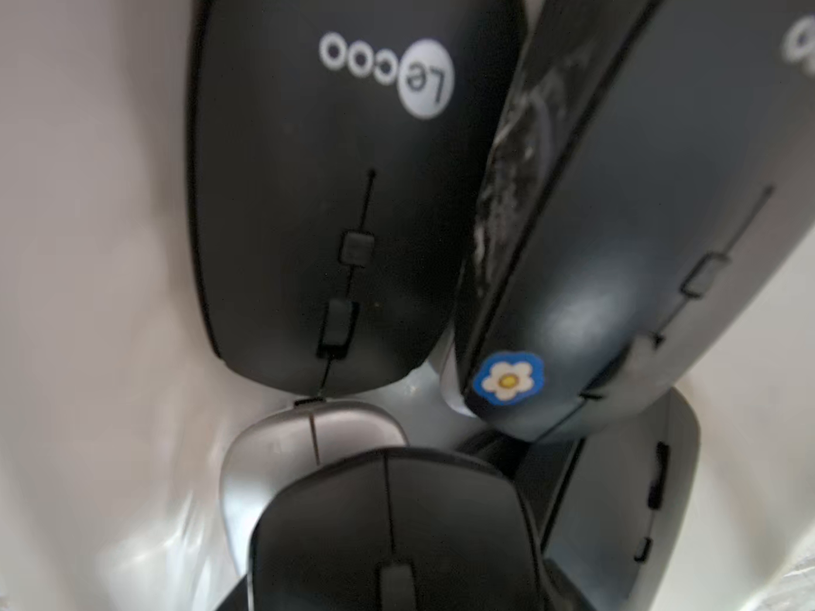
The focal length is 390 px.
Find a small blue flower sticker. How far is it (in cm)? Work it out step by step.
Location: (512, 374)
Endpoints: (474, 378), (544, 378)
Span in the image = 544 − 474 = 70 px
True span ≈ 1.3 cm
Depth = focal length × true span / span in the image = 390 × 1.3 / 70 = 7.2 cm
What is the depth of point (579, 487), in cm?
10.3
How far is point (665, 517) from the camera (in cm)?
11.0
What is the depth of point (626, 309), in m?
0.062
